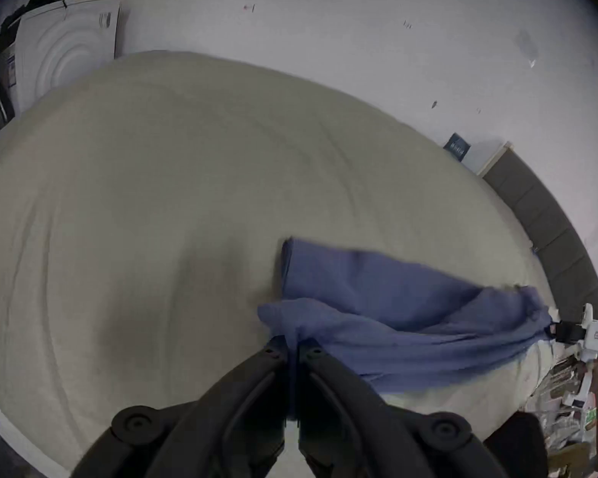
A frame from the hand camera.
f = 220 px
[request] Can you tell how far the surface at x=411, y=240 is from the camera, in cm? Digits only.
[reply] 26.8
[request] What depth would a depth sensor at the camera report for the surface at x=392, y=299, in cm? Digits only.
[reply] 18.6
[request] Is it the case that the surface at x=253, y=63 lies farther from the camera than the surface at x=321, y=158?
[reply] yep
